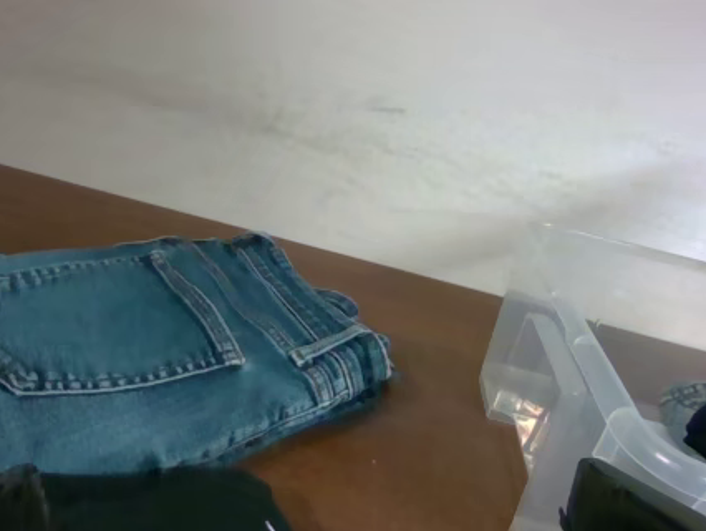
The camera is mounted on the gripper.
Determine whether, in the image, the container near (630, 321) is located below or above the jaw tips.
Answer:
above
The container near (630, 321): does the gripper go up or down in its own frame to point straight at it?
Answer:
down
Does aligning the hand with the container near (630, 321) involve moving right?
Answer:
yes
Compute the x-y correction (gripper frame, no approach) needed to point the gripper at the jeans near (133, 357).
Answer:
left 0.104 m, down 0.094 m
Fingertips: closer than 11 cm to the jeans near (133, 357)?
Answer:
no
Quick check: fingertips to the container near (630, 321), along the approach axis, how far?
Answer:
around 0.306 m
